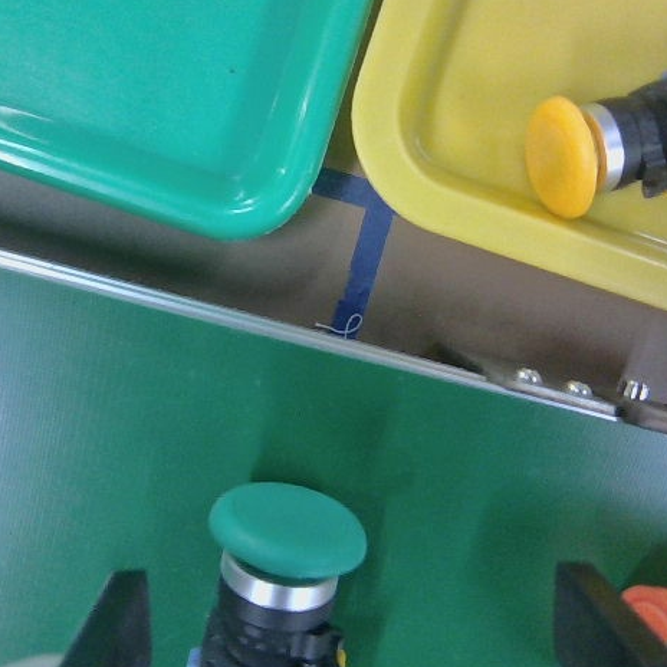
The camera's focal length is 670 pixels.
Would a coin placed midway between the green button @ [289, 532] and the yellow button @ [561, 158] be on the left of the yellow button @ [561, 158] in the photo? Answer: Yes.
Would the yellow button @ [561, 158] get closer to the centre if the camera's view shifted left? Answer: No.
